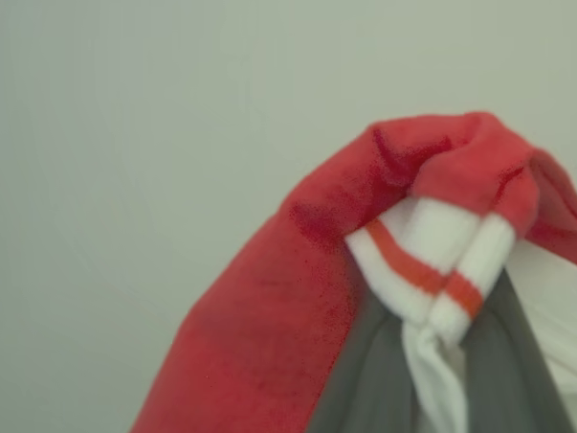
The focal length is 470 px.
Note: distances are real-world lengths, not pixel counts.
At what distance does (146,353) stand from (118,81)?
0.343 metres

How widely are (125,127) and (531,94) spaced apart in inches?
18.78

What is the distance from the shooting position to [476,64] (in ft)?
1.664

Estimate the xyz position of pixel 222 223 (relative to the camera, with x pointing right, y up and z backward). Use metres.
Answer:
(-0.076, -0.008, -0.618)

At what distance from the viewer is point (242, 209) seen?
60.9 centimetres

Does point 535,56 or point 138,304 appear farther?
point 138,304

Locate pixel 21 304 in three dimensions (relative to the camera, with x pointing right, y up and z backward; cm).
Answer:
(-32.4, -10.8, -69.1)

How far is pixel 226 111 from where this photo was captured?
579mm

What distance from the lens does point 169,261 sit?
2.110 ft

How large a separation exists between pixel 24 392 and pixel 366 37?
63.8 centimetres

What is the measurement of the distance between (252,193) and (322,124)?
122 millimetres

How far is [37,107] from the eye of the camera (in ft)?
2.024

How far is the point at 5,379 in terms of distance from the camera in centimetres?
72.5

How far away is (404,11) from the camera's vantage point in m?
0.507

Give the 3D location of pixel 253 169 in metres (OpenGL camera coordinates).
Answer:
(-0.039, 0.057, -0.594)

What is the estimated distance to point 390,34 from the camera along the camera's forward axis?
0.518 meters

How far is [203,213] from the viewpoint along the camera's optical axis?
24.38 inches

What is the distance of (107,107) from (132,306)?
0.246m

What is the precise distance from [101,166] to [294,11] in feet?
0.954

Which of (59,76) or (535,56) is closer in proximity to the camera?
(535,56)

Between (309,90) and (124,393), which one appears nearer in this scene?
(309,90)
